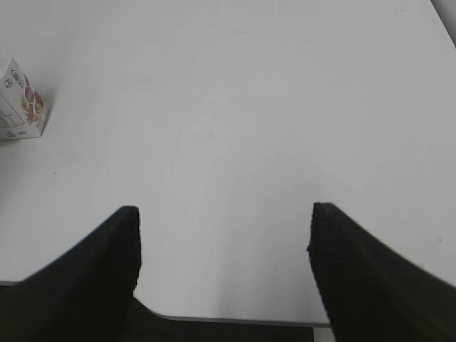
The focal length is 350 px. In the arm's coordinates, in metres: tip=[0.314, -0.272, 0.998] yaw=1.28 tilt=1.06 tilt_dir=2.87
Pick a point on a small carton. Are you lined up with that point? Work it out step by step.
Small carton: at (21, 103)
Where the gripper would land if it went straight down: (234, 339)
Gap right in the picture ≈ -0.227 m
Gap up in the picture ≈ 0.233 m
Picture right, in the arm's axes = (cos(yaw), sin(yaw)) = (cos(1.28), sin(1.28)) = (0.287, 0.958)
Picture up, in the arm's axes = (-sin(yaw), cos(yaw)) = (-0.958, 0.287)
Move = gap right * picture right + gap up * picture up = -0.227 * (0.287, 0.958) + 0.233 * (-0.958, 0.287) = (-0.288, -0.151) m
Goal = tip + move = (0.314, -0.272) + (-0.288, -0.151) = (0.026, -0.423) m
Distance to move = sqrt((-0.288)^2 + (-0.151)^2) = 0.325 m
Lined up (within 0.02 m)? 0.325 >= 0.02, so no
